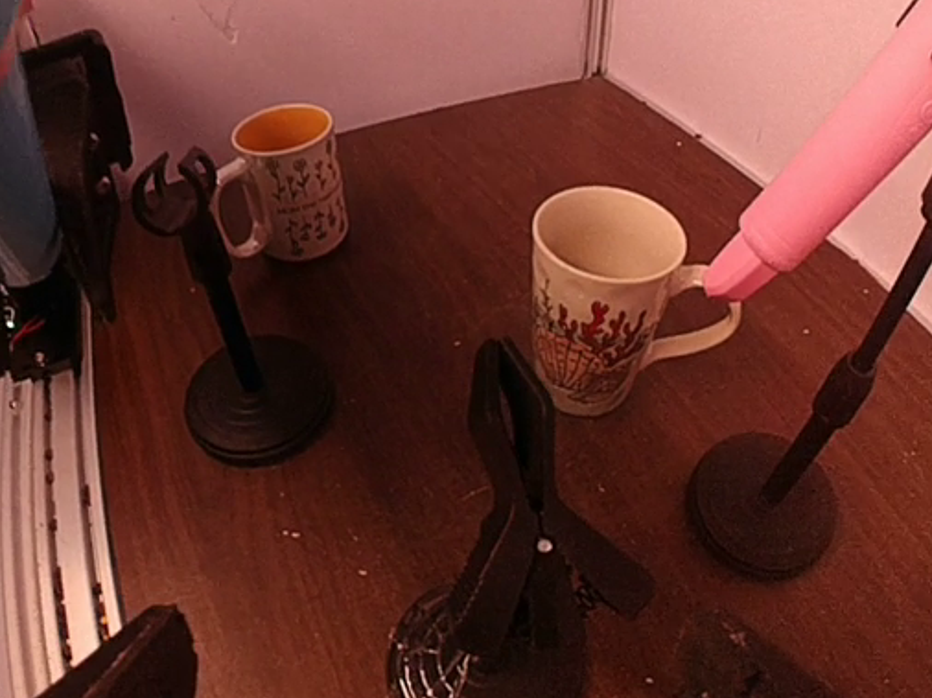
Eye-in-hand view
Pulling the yellow-lined mug at (288, 162) to centre it in the picture: is the leading edge its right or left side?
right
If this photo were mirrored by mistake, on which side of the microphone at (897, 102) would the yellow-lined mug at (288, 162) appear, right or left?
right
Subtracting the camera distance of the yellow-lined mug at (288, 162) from that of the microphone at (897, 102), is the result negative or positive?
negative
